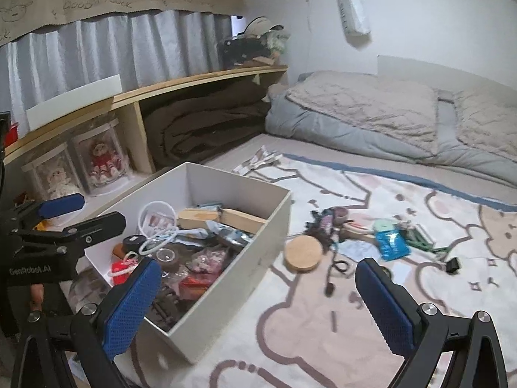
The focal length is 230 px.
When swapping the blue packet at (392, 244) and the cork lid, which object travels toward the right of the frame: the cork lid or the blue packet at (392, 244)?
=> the cork lid
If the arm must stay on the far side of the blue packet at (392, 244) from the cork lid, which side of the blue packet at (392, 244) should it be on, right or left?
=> right
